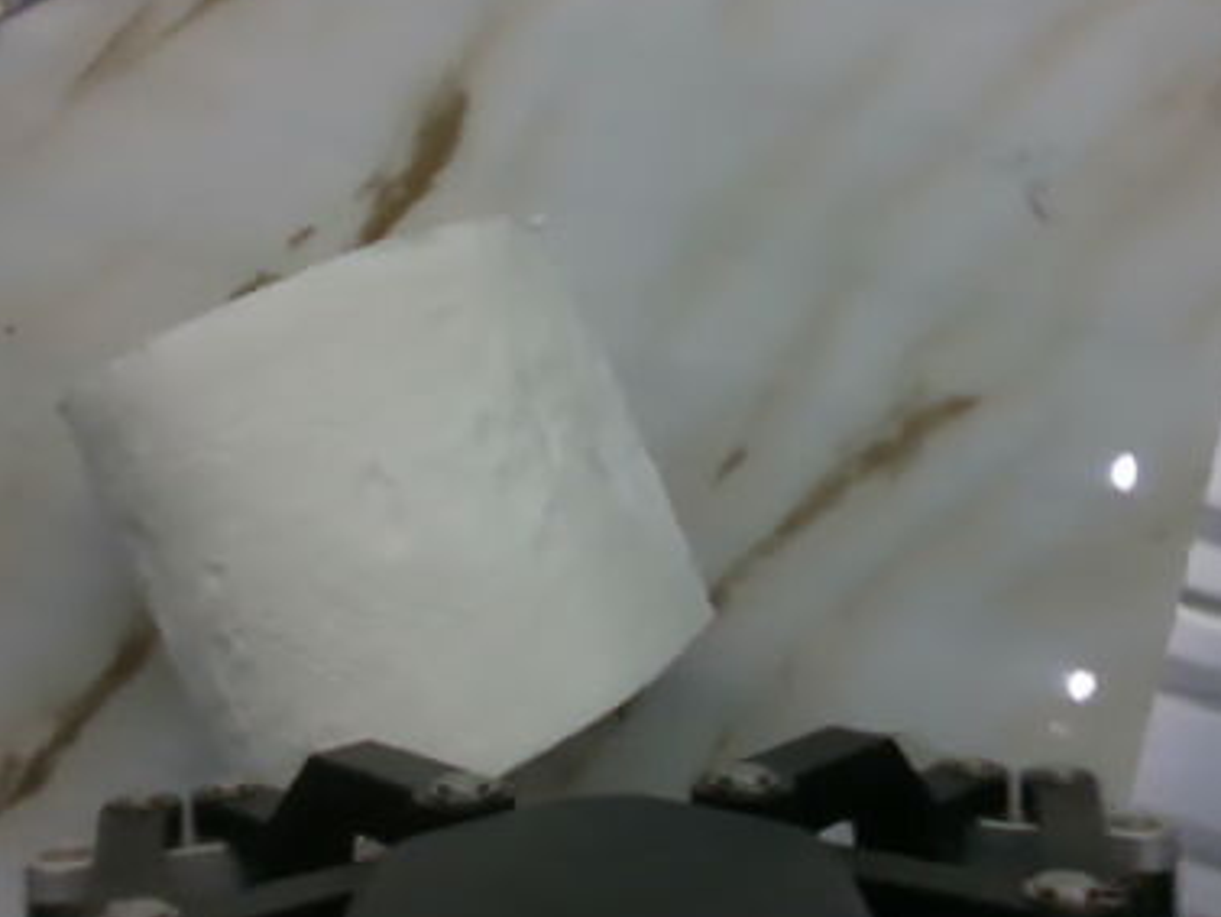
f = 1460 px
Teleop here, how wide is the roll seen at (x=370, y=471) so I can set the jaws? ~11.1 centimetres.
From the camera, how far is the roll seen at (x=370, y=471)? ~28.7 centimetres.
